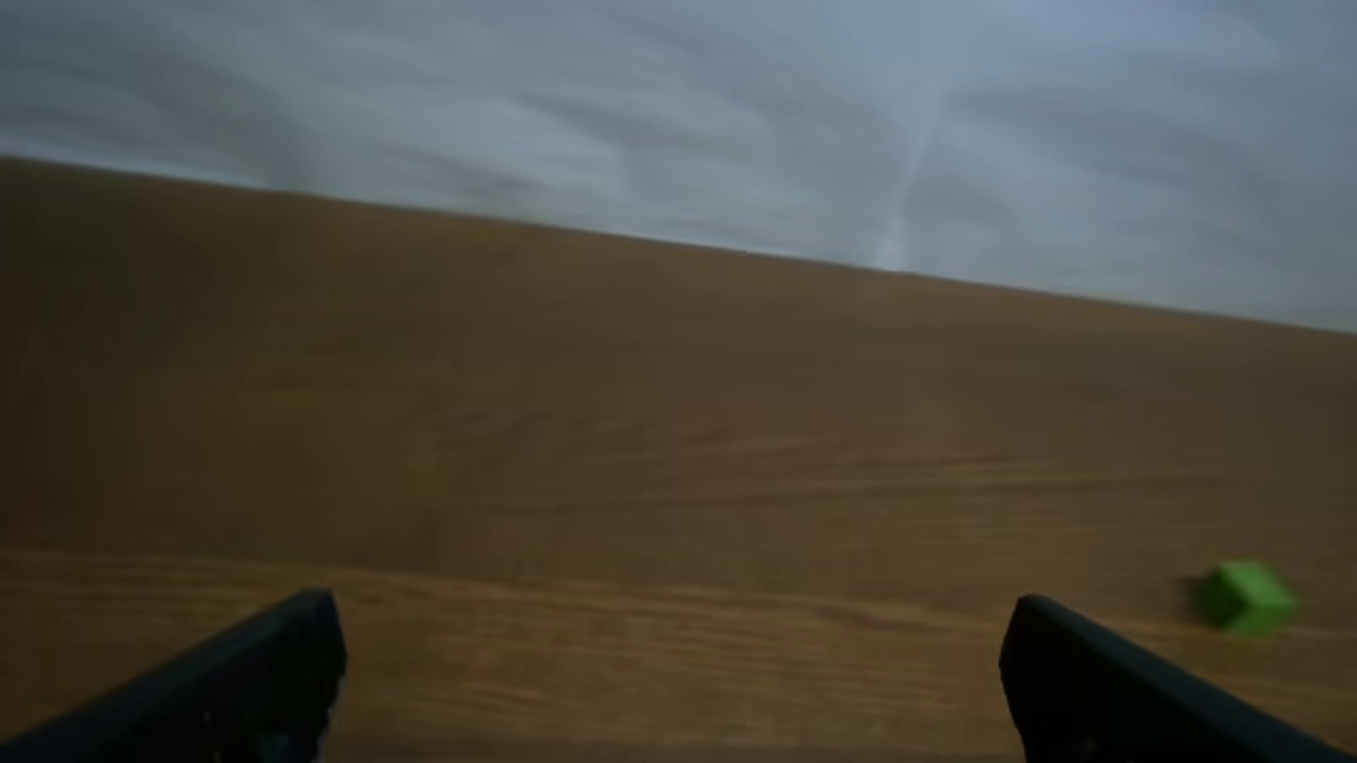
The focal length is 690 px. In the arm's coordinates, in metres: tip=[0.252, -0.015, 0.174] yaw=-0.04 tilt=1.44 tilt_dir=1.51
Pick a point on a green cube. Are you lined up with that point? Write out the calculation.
Green cube: at (1245, 598)
Spot straight below the gripper: below the image
Gap right in the image ≈ 0.318 m
Gap up in the image ≈ 0.186 m
Image right, in the arm's axes = (cos(yaw), sin(yaw)) = (cos(-0.04), sin(-0.04)) = (0.999, -0.040)
Image up, in the arm's axes = (-sin(yaw), cos(yaw)) = (0.040, 0.999)
Move = gap right × image right + gap up × image up = 0.318 × (0.999, -0.040) + 0.186 × (0.040, 0.999) = (0.325, 0.173) m
Goal = tip + move = (0.252, -0.015) + (0.325, 0.173) = (0.577, 0.158) m
Distance to move = √(0.325² + 0.173²) = 0.368 m
Lined up (within 0.02 m)? 0.368 ≥ 0.02, so no
